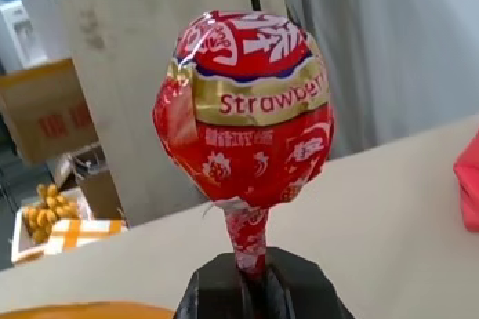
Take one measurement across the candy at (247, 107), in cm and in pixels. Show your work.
Physical size: about 3.0 cm
Opposite edges: (192, 21), (300, 190)
Apparent size = sqrt((300 - 192)^2 + (190 - 21)^2) = 201 px
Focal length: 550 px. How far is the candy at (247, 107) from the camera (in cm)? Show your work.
Distance = focal length * physical size / apparent size = 550 * 3.0 / 201 = 8.2 cm
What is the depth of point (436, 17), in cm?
84.5
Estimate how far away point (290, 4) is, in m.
1.155
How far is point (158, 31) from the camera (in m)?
0.893
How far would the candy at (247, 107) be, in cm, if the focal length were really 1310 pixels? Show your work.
Distance = focal length * physical size / apparent size = 1310 * 3.0 / 201 = 19.6 cm
